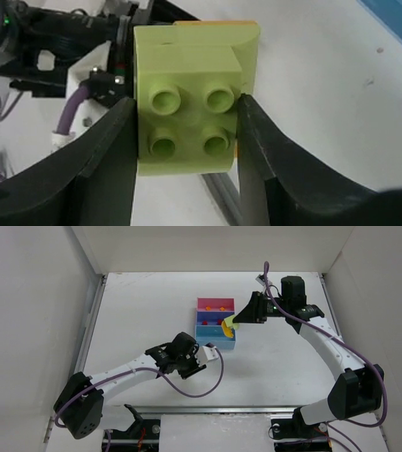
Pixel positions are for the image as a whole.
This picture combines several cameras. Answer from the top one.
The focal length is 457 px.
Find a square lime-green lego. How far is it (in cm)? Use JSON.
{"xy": [192, 80], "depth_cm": 13.7}
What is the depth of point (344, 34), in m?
0.384
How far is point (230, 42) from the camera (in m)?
0.160
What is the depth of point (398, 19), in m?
0.306
